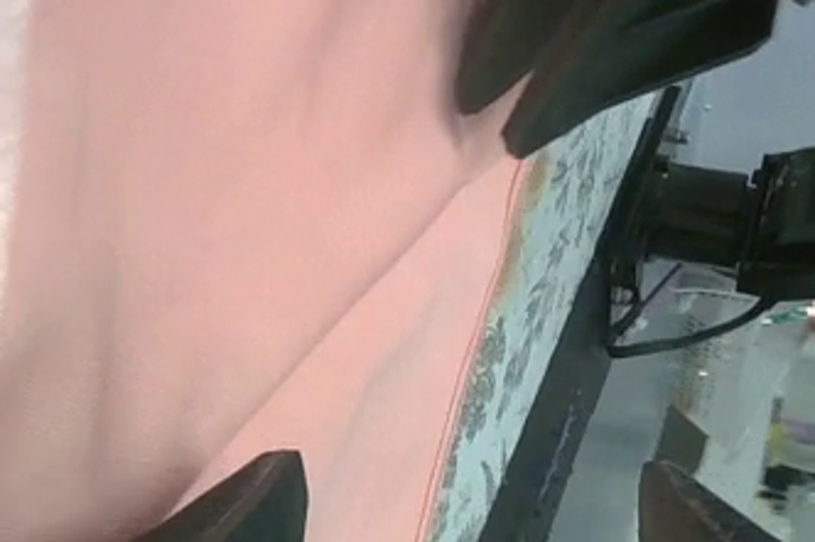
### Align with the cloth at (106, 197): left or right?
left

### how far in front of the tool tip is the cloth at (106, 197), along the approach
about 23 mm

